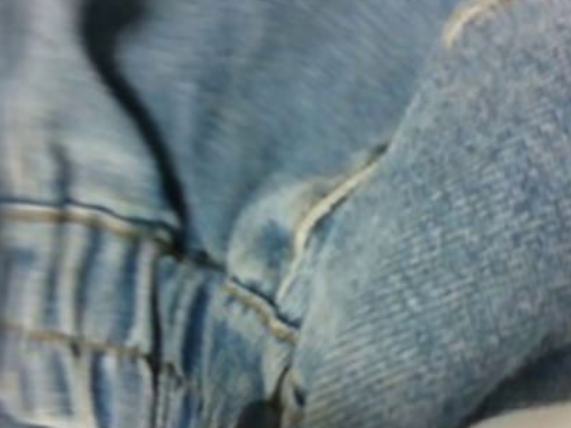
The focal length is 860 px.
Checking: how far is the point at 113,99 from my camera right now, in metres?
about 0.187 m

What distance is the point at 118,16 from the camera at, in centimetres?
about 18.5 cm

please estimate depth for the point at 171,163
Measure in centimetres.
about 18.7 cm

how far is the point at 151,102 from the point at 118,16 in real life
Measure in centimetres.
about 1.9 cm

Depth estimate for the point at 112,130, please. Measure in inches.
about 7.4 in

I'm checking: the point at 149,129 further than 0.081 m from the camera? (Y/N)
Y

